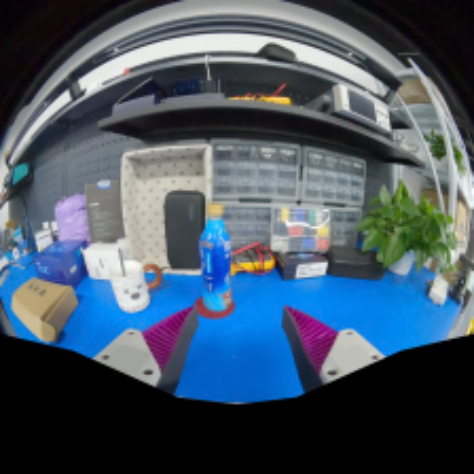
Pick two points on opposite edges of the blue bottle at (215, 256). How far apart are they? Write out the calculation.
Real size ≈ 5.1 cm
Edge pixels: (202, 257), (229, 256)
Size in the image = √((229 - 202)² + (257 - 256)²) = 27 px
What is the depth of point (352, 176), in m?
0.539
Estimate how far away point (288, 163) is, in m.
0.524
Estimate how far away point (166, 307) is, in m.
0.367
